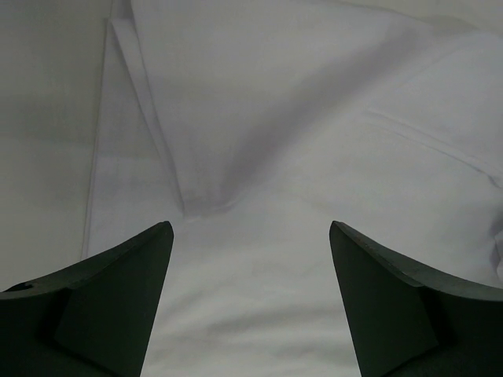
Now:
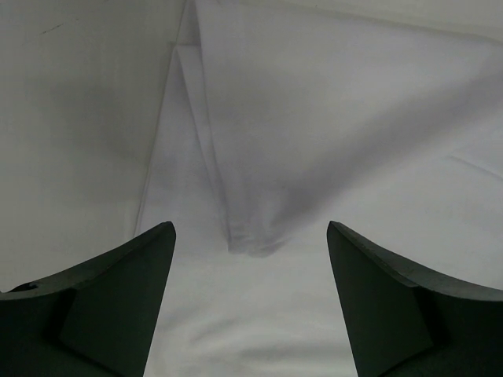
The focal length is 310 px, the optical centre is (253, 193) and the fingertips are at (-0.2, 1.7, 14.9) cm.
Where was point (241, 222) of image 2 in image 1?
[192, 188]
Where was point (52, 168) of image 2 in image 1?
out of view
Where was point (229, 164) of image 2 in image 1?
[175, 133]
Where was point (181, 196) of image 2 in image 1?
[130, 169]
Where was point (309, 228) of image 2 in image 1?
[257, 187]
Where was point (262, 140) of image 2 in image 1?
[204, 108]
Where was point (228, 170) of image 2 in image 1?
[174, 139]
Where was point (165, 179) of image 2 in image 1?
[112, 153]
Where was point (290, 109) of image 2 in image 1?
[226, 78]
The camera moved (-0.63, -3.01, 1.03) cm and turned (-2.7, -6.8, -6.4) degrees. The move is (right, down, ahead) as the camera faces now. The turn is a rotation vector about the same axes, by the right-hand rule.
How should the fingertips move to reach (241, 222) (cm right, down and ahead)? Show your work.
Same point in image 1: (192, 188)
Lens distortion: small
With the camera's turn undone = (192, 188) rotated by (2.7, 6.8, 6.4) degrees = (231, 169)
Parallax in y = 169 - 222 = -53 px
Pixels from centre = 169 - 193 = -24 px
Depth = (focal length * move down - pixels from centre * move ahead) / parallax = (310 * (-3.01) - (-24) * 1.03) / (-53) = (-933.1 - (-24.72)) / (-53) = -908.38 / (-53) = 17.1 cm
Right of the camera = (x - centre x) * depth / focal length = (241 - 253) * 17.1 / 310 = -0.7 cm
Down from the camera = (y - centre y) * depth / focal length = (222 - 193) * 17.1 / 310 = 1.6 cm
Offset = (right, down, depth) - fingertips = (-0.7, 1.6, 17.1) - (-0.2, 1.7, 14.9) = (-0.5, -0.1, 2.2) cm
Would closing now pinch that exact spot? maybe
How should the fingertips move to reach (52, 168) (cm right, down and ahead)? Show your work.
Same point in image 1: out of view, so can't triangulate
Depth by eye ≈ 15.4 cm
Right of the camera ≈ -10.2 cm
Down from the camera ≈ -1.3 cm
Offset = (right, down, depth) - fingertips = (-10.2, -1.3, 15.4) - (-0.2, 1.7, 14.9) = (-10.0, -3.0, 0.5) cm
Would closing now pinch that exact spot? no
